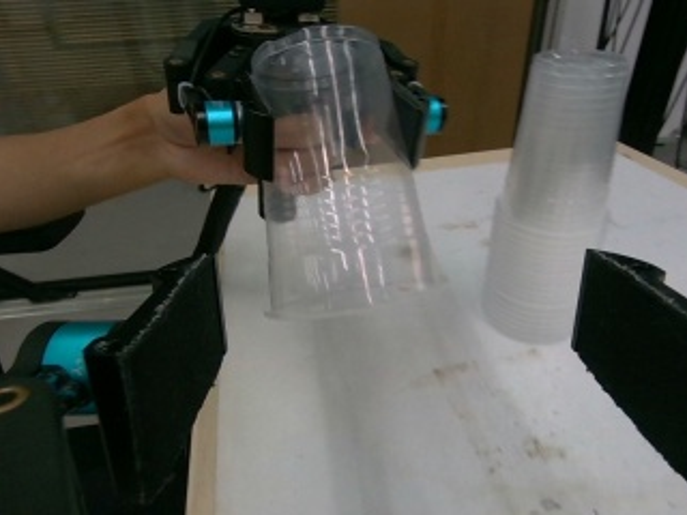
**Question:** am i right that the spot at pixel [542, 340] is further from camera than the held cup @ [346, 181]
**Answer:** Yes

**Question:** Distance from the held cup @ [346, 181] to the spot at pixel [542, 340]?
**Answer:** 9.0 inches

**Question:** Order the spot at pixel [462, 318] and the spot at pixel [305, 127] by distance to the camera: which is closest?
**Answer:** The spot at pixel [305, 127]

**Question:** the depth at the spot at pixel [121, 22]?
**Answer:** 69.3 inches

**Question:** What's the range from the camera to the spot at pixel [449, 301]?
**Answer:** 14.4 inches

